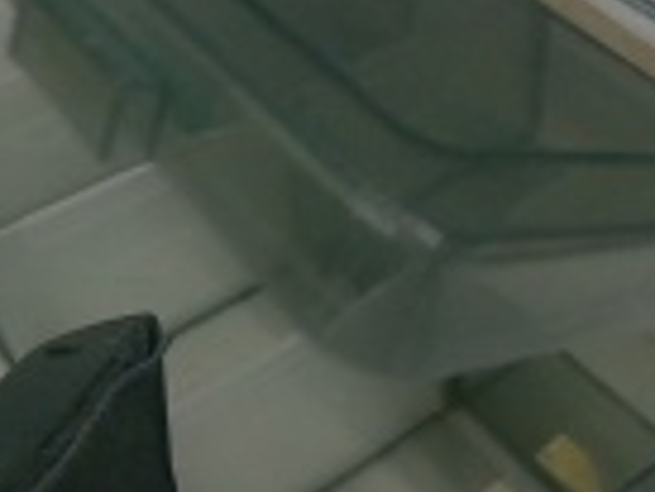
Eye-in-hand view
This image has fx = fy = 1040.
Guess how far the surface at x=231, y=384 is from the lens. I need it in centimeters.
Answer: Looks like 14.8 centimeters.
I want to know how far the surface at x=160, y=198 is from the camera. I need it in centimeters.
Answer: About 18.8 centimeters from the camera.
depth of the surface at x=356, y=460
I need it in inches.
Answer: Maybe 7.1 inches.
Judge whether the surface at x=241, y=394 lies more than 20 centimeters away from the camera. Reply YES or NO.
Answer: NO
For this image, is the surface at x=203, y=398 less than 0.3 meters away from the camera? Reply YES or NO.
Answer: YES
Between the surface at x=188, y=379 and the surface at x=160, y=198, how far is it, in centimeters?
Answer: Approximately 3.6 centimeters.
